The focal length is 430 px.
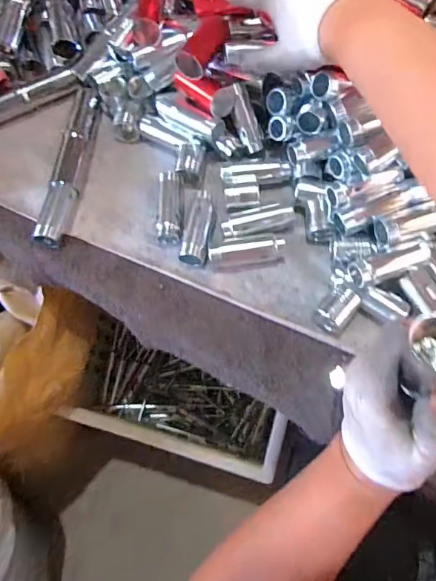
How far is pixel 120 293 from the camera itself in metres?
0.397

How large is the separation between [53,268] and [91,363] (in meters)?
0.371

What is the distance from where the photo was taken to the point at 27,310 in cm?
56.0

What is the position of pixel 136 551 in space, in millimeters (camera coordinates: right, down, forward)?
(-157, 510, 911)

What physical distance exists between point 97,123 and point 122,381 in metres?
0.489

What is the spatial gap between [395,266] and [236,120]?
21.3 cm

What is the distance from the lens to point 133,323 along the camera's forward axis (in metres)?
0.395

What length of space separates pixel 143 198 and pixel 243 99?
143mm

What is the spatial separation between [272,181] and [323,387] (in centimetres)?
20.0

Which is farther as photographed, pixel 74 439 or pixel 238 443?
pixel 74 439

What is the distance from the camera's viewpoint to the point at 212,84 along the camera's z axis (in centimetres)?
41.5

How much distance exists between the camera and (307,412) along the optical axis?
353 mm

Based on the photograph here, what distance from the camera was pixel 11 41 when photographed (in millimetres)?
474

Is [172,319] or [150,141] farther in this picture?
[150,141]

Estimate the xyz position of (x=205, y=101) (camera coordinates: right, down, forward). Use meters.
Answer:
(-0.012, -0.188, 0.409)

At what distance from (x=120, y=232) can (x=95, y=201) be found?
0.146 feet

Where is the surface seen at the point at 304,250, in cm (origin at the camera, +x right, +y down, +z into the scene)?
(8.2, -3.9, 39.3)

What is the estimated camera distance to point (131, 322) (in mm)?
396

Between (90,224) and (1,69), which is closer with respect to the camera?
(90,224)

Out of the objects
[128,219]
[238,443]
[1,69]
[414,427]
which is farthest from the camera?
[238,443]

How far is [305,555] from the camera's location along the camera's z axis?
1.070 ft

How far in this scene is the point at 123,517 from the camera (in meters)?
0.917

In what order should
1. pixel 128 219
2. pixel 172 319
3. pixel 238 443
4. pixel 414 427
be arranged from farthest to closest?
pixel 238 443 → pixel 128 219 → pixel 172 319 → pixel 414 427
